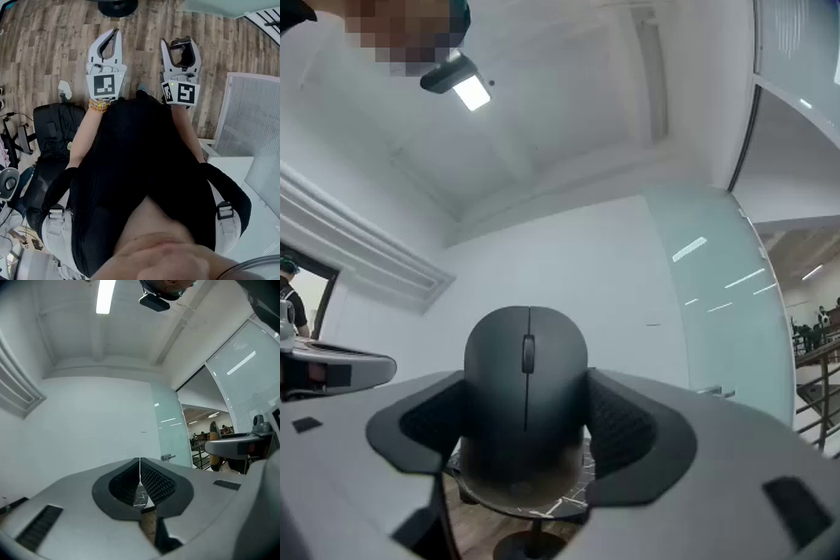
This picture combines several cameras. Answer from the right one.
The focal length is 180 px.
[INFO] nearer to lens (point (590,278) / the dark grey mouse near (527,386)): The dark grey mouse near (527,386)
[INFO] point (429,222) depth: 6.4 feet
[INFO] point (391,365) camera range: 0.4 feet
